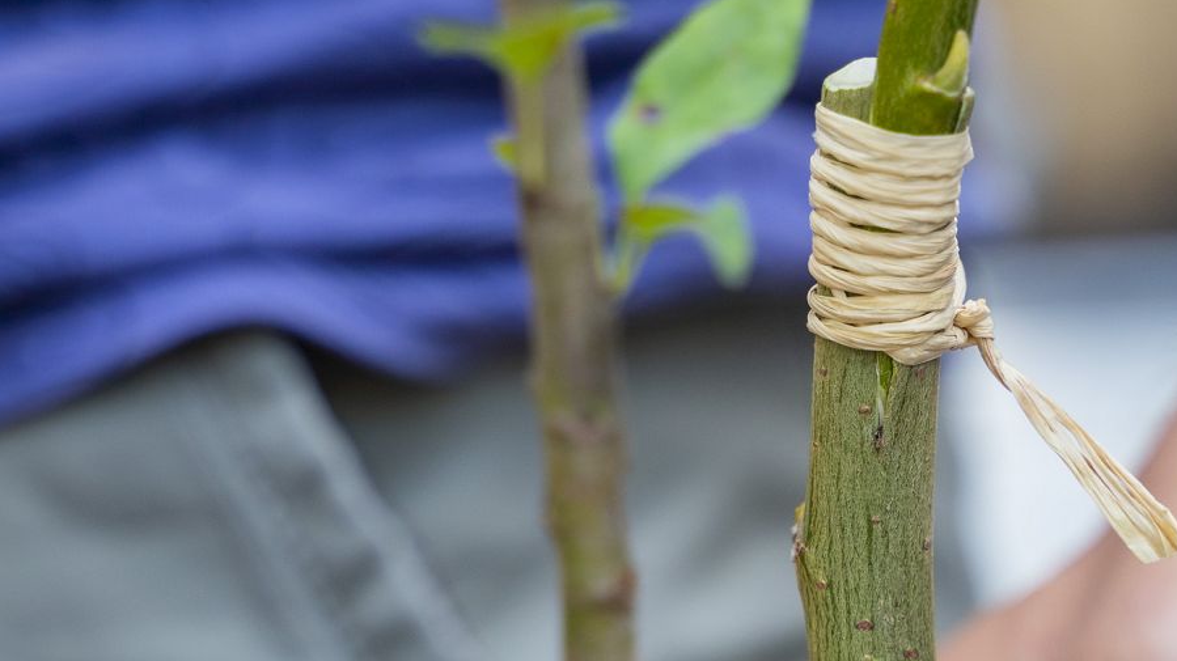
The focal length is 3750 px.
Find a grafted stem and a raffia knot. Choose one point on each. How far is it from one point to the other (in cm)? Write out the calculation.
Grafted stem: pixel (894, 475), depth ≈ 44.9 cm
Raffia knot: pixel (928, 300), depth ≈ 44.1 cm
Difference across the image ≈ 2.1 cm
Depth difference = 44.9 - 44.1 = 0.8 cm
Straight-line distance = √(difference across the image² + depth difference²) = √(2.1² + 0.8²) = 2.2 cm
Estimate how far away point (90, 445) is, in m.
0.560
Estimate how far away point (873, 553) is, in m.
0.448
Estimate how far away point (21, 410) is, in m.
0.555
